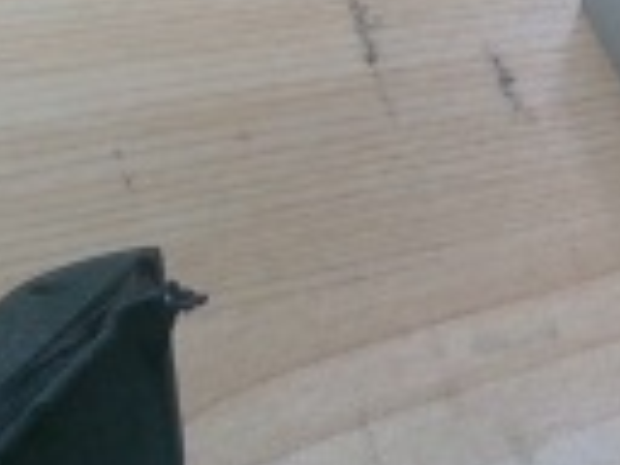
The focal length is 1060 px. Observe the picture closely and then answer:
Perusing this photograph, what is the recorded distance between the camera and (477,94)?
0.177m

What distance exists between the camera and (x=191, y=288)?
157mm

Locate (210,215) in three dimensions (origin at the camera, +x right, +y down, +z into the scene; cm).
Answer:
(-1.4, -0.3, 16.4)

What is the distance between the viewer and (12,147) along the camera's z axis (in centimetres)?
17.3

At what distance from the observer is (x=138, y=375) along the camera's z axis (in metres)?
0.088

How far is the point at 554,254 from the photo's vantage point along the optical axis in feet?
0.519

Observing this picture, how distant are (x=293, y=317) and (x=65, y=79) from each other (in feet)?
0.191

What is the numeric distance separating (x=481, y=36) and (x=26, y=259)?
0.274 feet

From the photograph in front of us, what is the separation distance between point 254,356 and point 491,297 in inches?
1.38

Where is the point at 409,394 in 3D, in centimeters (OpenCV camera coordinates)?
(1.4, 2.2, 14.6)

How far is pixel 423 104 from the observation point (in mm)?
177

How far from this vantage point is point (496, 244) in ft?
0.523

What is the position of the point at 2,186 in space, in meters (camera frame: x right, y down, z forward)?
(-0.044, -0.007, 0.169)

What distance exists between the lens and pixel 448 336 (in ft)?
0.495

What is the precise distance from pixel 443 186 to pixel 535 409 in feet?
0.133

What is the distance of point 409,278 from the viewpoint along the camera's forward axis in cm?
15.7

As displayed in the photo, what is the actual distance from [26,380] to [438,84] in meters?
0.116
